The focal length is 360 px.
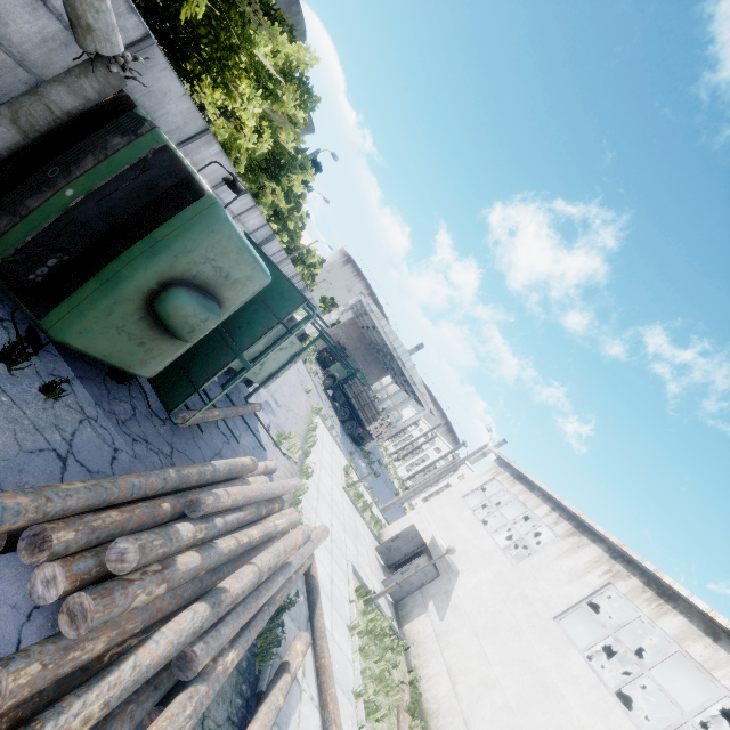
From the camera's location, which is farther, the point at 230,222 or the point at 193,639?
the point at 230,222

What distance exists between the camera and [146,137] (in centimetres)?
494

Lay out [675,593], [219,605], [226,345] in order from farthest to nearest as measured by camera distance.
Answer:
[675,593] > [226,345] > [219,605]

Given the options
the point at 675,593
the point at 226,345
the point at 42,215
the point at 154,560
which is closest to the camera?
the point at 154,560

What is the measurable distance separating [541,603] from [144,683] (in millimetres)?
12123

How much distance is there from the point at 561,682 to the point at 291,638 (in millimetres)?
7666

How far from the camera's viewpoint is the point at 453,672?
1127 cm

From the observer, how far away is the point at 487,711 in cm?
987

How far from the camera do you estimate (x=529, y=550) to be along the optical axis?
2105 cm

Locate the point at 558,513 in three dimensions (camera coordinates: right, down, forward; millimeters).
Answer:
(7738, 5958, 14609)

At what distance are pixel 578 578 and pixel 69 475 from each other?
14.0 meters

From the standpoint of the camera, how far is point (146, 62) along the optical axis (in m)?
6.36

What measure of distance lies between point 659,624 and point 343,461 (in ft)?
54.3

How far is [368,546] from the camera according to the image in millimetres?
16781

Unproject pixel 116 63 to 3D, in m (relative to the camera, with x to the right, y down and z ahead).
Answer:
(-3.27, -3.97, 4.81)

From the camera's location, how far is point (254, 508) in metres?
6.84

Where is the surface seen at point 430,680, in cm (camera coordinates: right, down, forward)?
(206, 988, 1144)

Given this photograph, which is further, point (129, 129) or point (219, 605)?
point (129, 129)

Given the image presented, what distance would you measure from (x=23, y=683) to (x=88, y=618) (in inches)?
18.6

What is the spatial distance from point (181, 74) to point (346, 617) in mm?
14844

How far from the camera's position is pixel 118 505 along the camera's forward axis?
419 cm

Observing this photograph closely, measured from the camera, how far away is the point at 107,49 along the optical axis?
177 inches

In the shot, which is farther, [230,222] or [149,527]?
[230,222]
